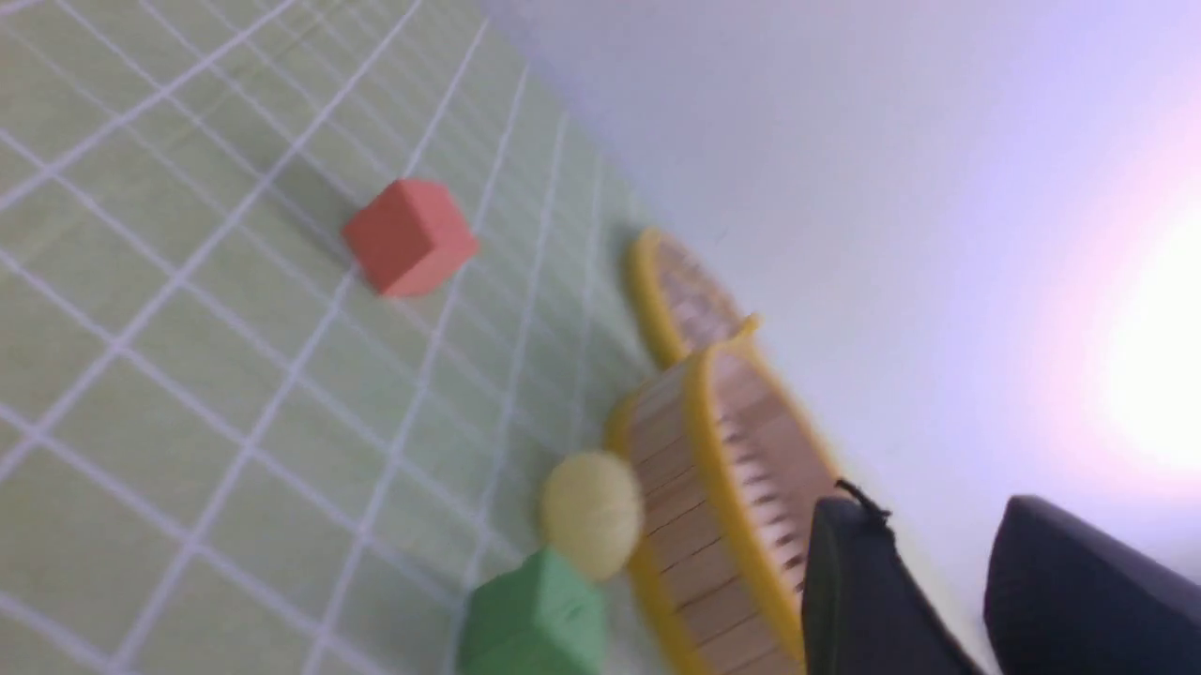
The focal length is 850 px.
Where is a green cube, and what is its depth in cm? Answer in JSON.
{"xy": [536, 612], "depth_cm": 28.1}
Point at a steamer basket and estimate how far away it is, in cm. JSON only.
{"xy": [710, 432], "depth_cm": 41.3}
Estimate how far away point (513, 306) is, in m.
0.452
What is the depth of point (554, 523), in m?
0.366
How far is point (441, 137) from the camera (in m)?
0.490
